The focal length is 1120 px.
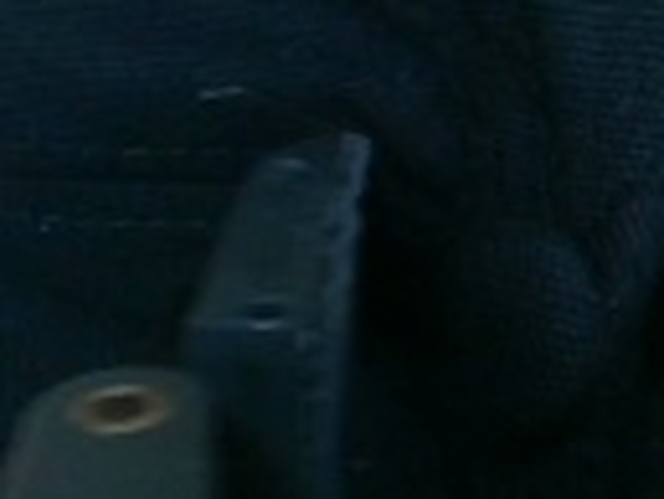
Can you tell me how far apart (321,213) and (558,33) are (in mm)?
24

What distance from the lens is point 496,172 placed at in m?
0.10

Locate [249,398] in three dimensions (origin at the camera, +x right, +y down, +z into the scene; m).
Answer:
(-0.005, 0.010, 0.075)

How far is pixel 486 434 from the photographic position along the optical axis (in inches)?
3.74

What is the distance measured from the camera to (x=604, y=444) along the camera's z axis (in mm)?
93

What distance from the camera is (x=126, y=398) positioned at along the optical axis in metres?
0.07

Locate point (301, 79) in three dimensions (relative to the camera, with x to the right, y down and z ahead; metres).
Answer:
(-0.003, -0.015, 0.099)

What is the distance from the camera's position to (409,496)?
0.10m

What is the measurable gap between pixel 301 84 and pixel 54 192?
26mm

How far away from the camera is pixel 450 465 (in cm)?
9.7

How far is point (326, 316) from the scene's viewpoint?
0.249ft

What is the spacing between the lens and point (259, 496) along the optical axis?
0.252 feet

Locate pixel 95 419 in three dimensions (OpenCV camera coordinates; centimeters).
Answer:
(-1.4, 1.0, 7.1)

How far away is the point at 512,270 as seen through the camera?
9.2 centimetres
